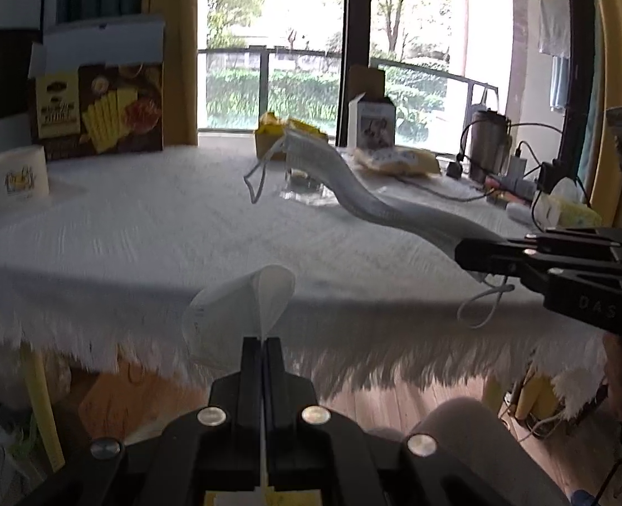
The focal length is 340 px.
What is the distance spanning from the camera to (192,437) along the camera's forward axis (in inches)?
2.64

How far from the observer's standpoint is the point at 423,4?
194.3 cm

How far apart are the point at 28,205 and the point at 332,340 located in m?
0.467

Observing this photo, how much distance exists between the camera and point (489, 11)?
176.9 cm

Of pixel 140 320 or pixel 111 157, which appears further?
pixel 111 157

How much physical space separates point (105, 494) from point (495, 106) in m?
2.719

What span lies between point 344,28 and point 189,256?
833mm

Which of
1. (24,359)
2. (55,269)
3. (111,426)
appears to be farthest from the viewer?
(111,426)

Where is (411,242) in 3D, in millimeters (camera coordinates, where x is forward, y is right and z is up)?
(395, 120, 12)

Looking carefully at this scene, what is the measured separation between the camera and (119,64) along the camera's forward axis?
1.897ft

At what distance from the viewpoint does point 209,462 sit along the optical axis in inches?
2.57

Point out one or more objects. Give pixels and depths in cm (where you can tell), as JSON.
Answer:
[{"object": "white plastic sock bag", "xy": [239, 314], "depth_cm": 14.3}, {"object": "mask", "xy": [351, 179]}]

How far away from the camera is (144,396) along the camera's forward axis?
83.0 centimetres

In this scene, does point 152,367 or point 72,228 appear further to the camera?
point 72,228

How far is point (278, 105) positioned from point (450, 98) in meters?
1.298

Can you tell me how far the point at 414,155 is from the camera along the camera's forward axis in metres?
0.659

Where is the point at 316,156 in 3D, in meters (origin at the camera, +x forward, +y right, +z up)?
(0.213, 0.005, 0.061)

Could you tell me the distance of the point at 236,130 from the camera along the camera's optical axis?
2402mm
